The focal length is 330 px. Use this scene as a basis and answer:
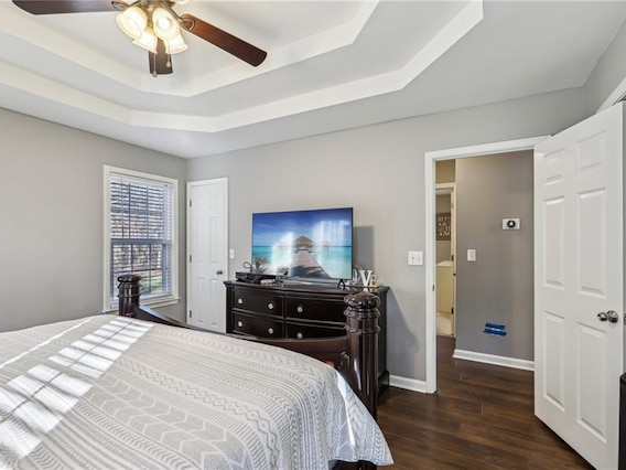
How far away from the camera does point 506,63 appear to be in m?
2.13

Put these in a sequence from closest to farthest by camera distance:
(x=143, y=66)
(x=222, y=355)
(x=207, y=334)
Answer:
(x=222, y=355), (x=207, y=334), (x=143, y=66)

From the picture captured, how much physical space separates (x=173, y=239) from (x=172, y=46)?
291 centimetres

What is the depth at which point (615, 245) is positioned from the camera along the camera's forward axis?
179cm

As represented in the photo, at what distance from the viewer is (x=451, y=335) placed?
456 cm

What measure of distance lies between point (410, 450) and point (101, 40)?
3.45m

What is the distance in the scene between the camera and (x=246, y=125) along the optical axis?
3.17 meters

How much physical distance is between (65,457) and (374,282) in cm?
254

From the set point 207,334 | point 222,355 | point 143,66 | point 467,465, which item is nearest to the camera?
point 222,355

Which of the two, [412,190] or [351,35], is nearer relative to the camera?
[351,35]

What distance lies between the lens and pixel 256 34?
2235mm

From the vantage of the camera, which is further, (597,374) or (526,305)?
(526,305)

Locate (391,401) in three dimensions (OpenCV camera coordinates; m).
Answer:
(0.66, 1.40, 2.75)

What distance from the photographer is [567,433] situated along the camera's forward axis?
2.12m

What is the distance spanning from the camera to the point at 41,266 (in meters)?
2.98

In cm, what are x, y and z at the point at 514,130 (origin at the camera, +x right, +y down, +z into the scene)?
(163, -84, 266)

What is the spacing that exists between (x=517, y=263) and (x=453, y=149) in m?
1.52

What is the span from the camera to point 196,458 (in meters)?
0.74

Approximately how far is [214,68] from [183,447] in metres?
2.66

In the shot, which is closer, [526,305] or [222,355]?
[222,355]

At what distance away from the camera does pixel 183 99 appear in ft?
9.55

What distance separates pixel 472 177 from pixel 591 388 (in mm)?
2355

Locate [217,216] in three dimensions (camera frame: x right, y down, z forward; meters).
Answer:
(-1.24, -0.24, 4.20)
